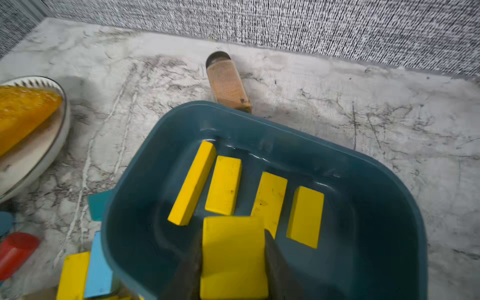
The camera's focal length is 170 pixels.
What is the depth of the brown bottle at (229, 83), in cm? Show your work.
Actual span ~ 4.2 cm
Edge pixels: (212, 90), (240, 79)
Span in pixels = sqrt((240 - 212)**2 + (90 - 79)**2) = 30 px
Distance from the camera = focal length * actual span / span in pixels = 170 * 4.2 / 30 = 23.8 cm
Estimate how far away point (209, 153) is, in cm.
20.2
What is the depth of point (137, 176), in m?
0.172
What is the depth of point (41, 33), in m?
0.401
